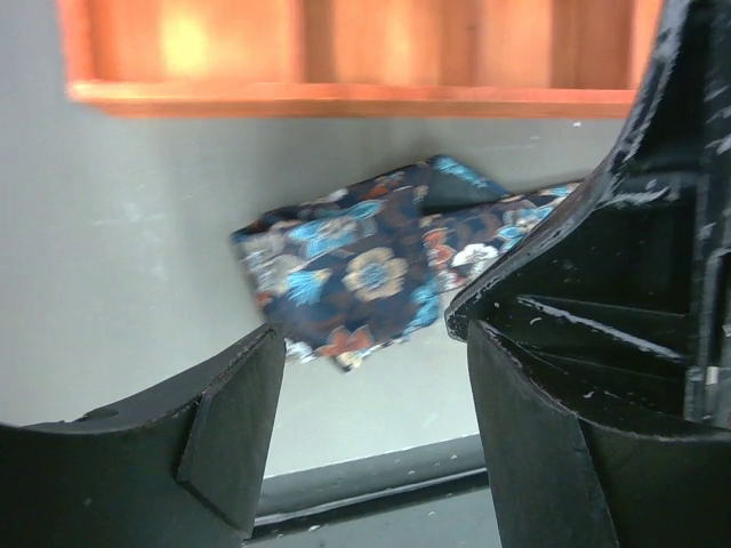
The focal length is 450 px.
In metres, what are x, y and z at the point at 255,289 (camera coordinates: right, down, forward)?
(-0.055, 0.007, 0.212)

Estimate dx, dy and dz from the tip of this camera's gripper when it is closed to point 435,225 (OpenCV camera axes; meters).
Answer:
(0.035, -0.047, 0.102)

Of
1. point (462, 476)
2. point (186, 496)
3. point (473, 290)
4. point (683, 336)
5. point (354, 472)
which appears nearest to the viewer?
point (186, 496)

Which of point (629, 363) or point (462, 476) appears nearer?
point (629, 363)

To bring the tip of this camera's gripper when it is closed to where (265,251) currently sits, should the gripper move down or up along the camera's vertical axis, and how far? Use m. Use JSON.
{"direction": "up", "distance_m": 0.030}

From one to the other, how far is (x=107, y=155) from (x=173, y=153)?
0.031 m

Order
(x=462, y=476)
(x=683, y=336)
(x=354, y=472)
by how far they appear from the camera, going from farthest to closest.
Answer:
1. (x=462, y=476)
2. (x=354, y=472)
3. (x=683, y=336)

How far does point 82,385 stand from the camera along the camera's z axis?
23.8 cm

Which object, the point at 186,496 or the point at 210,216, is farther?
the point at 210,216

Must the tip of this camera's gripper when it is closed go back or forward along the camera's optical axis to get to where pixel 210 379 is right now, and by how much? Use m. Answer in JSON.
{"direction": "back", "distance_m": 0.055}

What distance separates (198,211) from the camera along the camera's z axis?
23.6 cm

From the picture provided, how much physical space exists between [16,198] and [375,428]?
23.0 centimetres

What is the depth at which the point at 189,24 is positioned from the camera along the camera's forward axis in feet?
0.714

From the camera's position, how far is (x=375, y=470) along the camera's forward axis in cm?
29.0

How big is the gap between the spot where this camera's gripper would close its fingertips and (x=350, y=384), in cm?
13.1

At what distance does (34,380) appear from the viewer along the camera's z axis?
0.232m

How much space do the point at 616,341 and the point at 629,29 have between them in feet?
0.647

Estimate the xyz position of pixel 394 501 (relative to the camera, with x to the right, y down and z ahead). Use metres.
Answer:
(0.015, 0.149, 0.291)

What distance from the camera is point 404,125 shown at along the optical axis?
252mm

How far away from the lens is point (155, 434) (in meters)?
0.065

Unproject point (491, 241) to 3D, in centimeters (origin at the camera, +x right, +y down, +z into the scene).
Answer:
(7.0, -2.0, 26.1)

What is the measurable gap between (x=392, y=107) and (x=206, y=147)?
0.099 meters

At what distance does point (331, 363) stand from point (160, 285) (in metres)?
0.105

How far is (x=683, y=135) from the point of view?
75 mm

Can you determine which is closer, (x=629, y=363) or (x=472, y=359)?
(x=629, y=363)

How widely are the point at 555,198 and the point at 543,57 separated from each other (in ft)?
0.270

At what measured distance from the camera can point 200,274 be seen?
0.792ft
